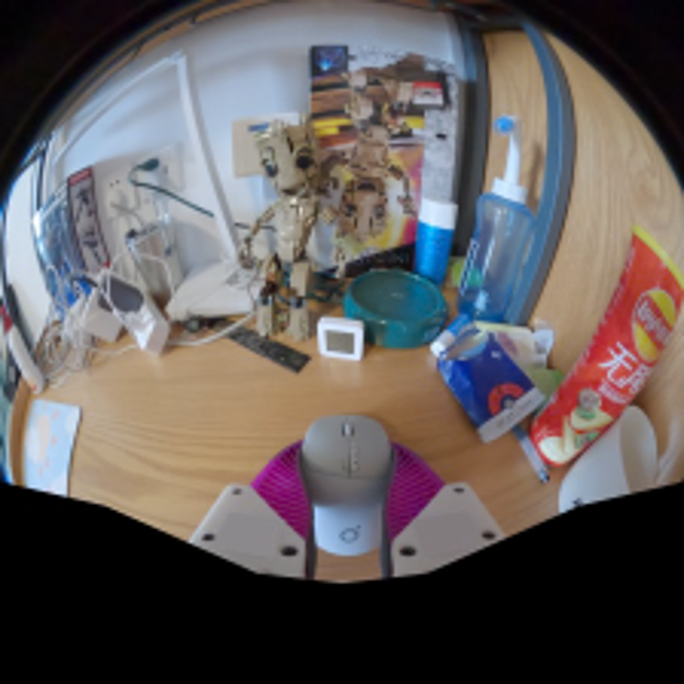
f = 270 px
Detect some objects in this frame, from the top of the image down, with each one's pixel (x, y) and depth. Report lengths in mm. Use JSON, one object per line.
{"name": "gold robot figure", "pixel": [285, 151], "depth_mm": 212}
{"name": "blue plastic squeeze bottle", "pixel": [499, 245], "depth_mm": 238}
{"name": "white power adapter", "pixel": [129, 303], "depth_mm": 264}
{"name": "teal round bowl", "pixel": [398, 309], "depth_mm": 287}
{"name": "white digital clock", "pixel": [337, 337], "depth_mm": 256}
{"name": "blue tissue pack", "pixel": [477, 371], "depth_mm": 226}

